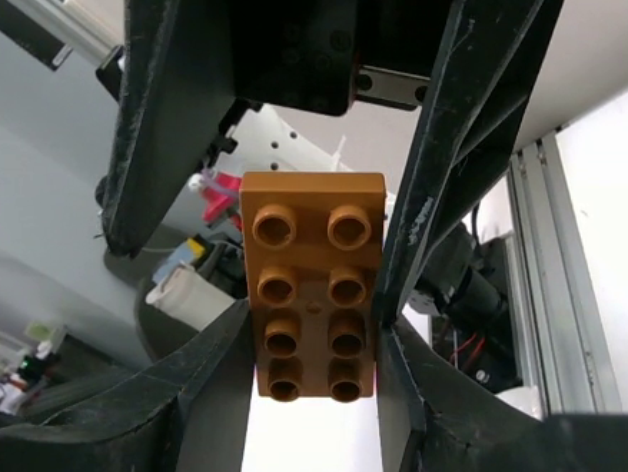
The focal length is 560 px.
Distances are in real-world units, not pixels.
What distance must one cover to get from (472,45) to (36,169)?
276.7 cm

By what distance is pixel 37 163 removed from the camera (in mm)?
2552

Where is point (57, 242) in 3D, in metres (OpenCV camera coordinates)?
(-1.193, 0.030, 2.657)

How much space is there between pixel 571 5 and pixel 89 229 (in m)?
2.477

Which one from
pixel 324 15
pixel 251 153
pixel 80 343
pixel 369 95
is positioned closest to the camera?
pixel 324 15

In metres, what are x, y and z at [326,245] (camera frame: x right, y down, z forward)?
(0.003, 0.002, 0.126)

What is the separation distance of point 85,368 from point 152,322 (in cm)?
132.0

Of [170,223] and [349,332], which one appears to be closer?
[349,332]

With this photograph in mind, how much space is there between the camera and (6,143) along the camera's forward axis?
2.490 meters

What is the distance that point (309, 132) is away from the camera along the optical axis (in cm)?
83.7

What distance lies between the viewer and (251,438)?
33.08 inches

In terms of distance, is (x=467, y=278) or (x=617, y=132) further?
(x=617, y=132)

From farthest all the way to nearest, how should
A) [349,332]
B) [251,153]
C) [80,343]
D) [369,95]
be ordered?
[80,343], [251,153], [369,95], [349,332]

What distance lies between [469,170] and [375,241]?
0.048 m

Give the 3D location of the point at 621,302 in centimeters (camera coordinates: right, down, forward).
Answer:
(27.9, 6.0, 49.4)

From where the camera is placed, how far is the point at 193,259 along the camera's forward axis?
2649 millimetres

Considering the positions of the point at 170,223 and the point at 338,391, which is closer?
the point at 338,391

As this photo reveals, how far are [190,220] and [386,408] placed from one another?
2.756 m

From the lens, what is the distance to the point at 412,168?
0.119m

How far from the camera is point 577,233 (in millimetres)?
583

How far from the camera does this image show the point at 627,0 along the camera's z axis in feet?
2.070

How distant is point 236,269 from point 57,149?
3.204ft

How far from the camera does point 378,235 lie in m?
0.124
